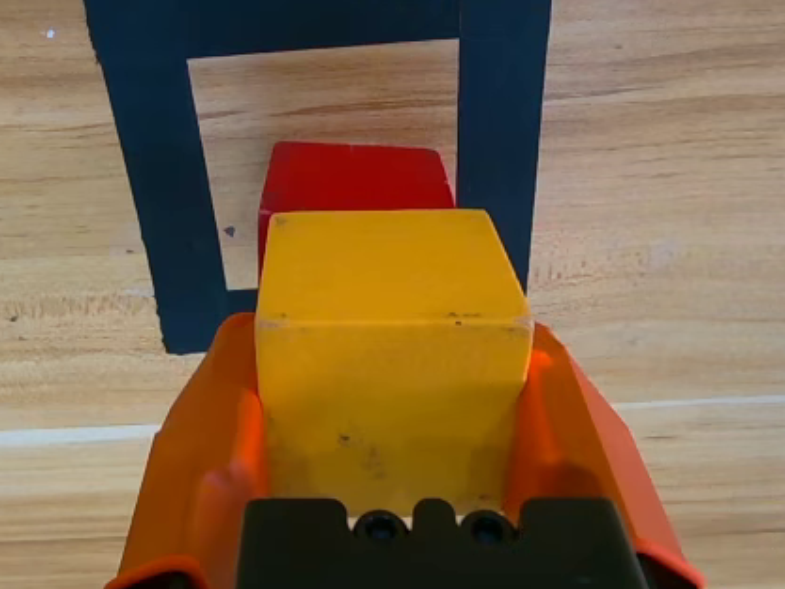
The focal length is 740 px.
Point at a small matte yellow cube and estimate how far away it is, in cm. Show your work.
Location: (394, 324)
Edge pixels: (258, 365), (528, 360)
Span in the image = √((528 − 258)² + (365 − 360)²) = 270 px
Physical span ≈ 4.1 cm
Distance = focal length × physical span / span in the image = 740 × 4.1 / 270 = 11.2 cm
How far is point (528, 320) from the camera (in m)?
0.110
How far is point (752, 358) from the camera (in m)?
0.214
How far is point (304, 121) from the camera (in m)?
0.176
